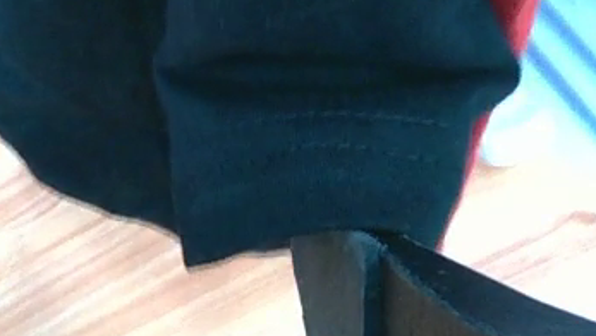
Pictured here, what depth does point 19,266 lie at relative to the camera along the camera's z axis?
0.335 m

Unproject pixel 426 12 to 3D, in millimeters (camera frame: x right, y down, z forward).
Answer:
(18, -23, 112)

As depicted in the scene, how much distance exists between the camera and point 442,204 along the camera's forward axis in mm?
127

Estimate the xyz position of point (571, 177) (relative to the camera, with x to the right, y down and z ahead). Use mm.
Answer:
(117, 3, 361)

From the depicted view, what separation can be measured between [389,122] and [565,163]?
0.265 metres

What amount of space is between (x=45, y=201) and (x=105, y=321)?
6.6 centimetres

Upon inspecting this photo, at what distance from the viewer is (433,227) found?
128 millimetres

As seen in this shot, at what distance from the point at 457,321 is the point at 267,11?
2.02 inches

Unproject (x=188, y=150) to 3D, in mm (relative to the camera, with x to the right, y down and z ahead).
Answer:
(-18, -3, 122)

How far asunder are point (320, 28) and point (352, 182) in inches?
1.00

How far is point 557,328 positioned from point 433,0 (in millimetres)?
49

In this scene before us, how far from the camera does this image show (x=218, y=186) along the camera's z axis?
0.122 metres

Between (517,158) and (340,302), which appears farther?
(517,158)

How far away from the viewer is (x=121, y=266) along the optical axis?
1.106 feet

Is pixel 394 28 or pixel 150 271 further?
pixel 150 271

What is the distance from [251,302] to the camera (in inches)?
13.16

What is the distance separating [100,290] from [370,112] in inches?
9.64

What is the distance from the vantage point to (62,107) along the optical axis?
0.503 ft

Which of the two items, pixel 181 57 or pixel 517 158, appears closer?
pixel 181 57

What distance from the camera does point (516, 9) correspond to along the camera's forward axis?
12.0 cm

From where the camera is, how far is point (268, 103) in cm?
11.9
